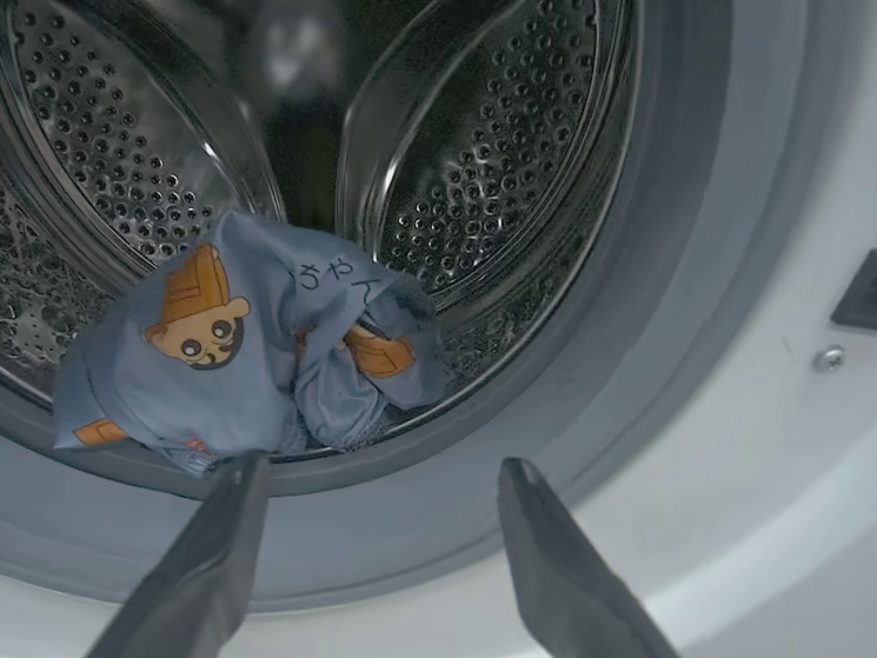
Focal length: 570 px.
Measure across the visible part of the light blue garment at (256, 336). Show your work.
Actual size ≈ 17.4 cm
Opposite edges: (61, 370), (429, 306)
Size in the image = sqrt((429 - 61)^2 + (370 - 306)^2) = 374 px
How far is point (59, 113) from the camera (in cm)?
43.6
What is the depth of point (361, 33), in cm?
39.9
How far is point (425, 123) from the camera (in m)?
0.438
